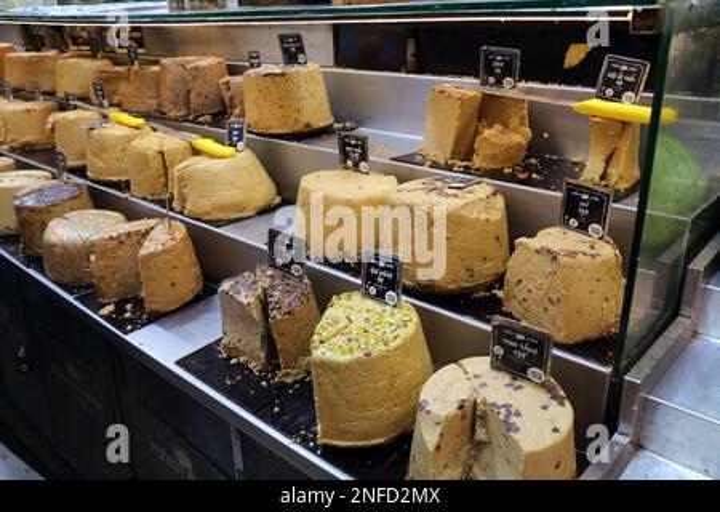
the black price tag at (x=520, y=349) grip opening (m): 0.07
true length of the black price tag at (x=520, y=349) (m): 0.10
